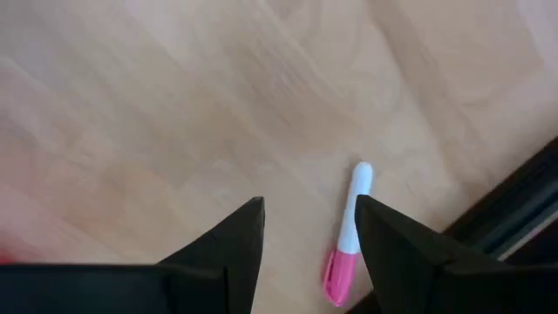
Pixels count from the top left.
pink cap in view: yes
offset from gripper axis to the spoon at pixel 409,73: not visible
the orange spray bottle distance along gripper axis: not visible
